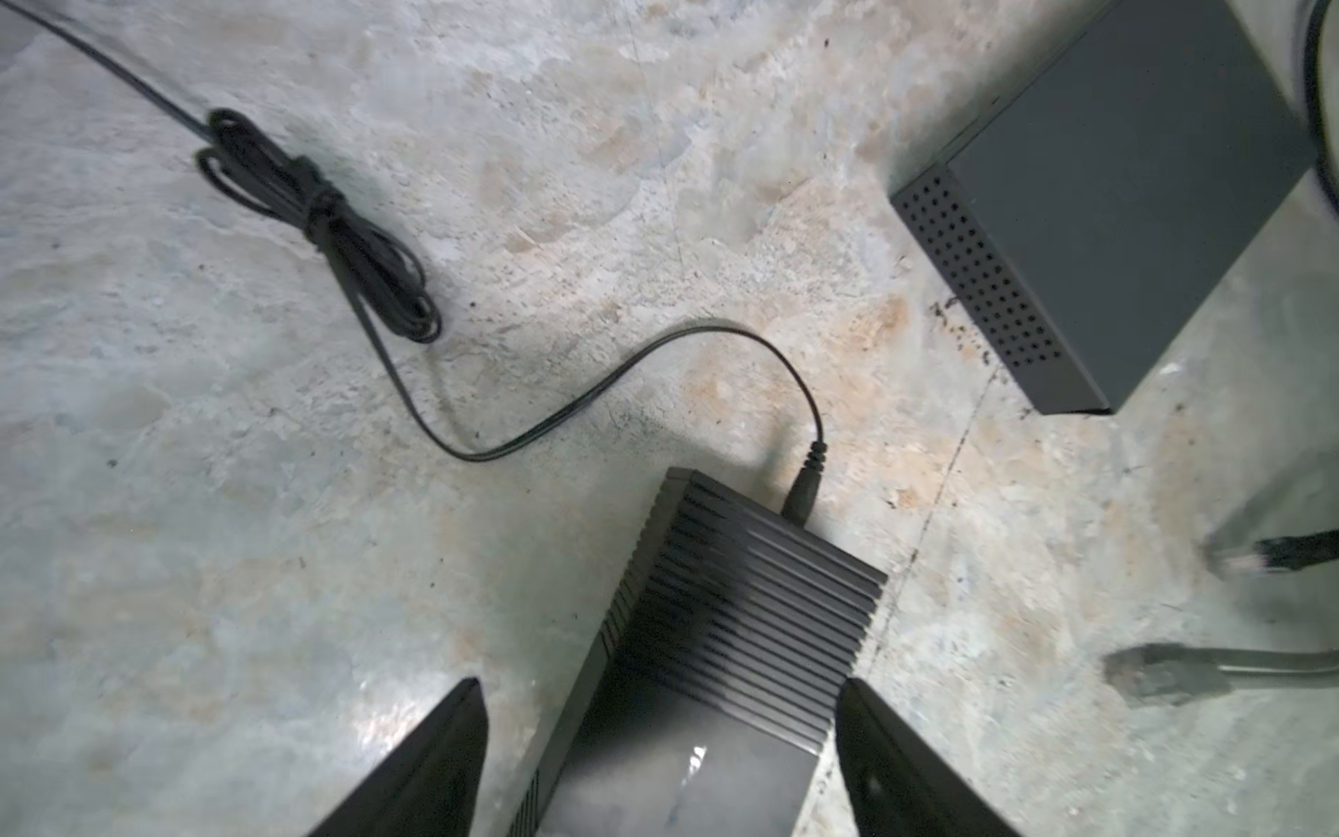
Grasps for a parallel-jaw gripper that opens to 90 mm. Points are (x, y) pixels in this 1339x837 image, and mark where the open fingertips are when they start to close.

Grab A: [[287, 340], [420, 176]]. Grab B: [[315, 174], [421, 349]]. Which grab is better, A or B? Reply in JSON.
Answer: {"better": "A", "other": "finger_hits_object"}

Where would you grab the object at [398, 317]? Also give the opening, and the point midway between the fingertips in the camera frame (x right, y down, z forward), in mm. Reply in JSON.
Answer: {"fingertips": [[294, 303], [402, 195]], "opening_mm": 40, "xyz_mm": [-86, -48, 131]}

